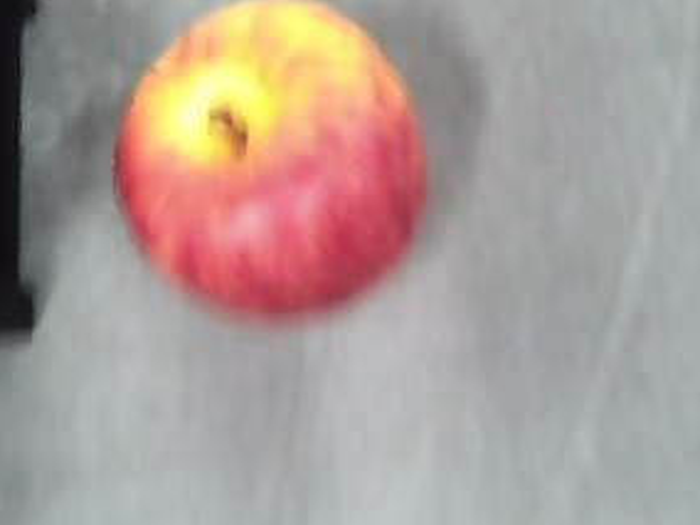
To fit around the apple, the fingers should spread seven centimetres.
